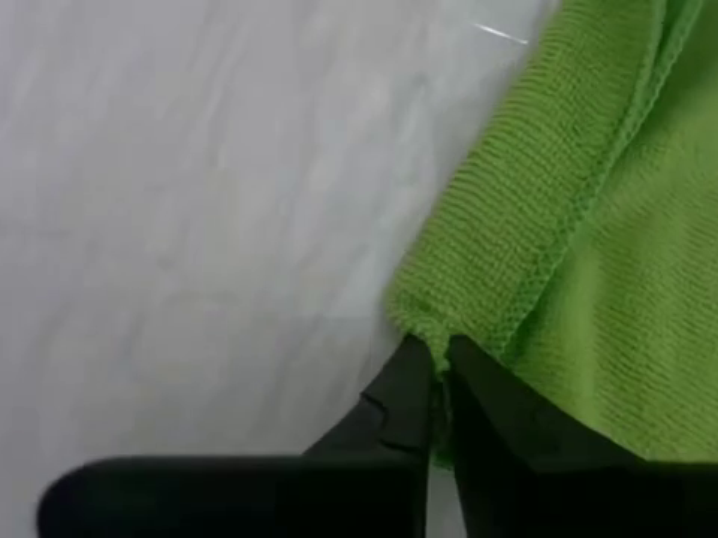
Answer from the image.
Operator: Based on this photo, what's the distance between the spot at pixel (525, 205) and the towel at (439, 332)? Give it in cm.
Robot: 4
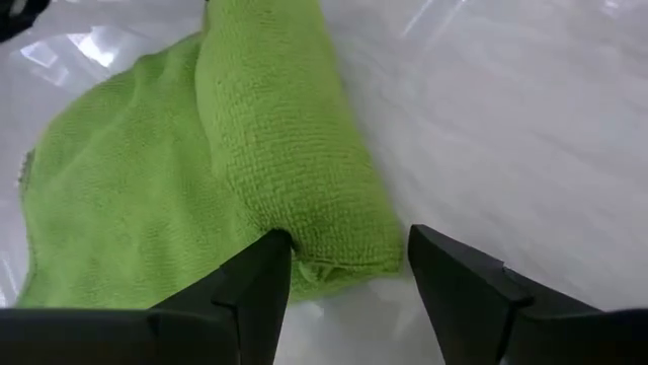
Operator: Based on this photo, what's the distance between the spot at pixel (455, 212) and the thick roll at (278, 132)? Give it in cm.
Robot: 7
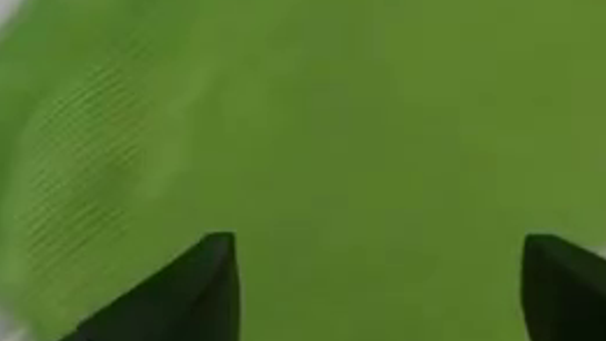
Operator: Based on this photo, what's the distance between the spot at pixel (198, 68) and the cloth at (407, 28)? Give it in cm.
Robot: 5
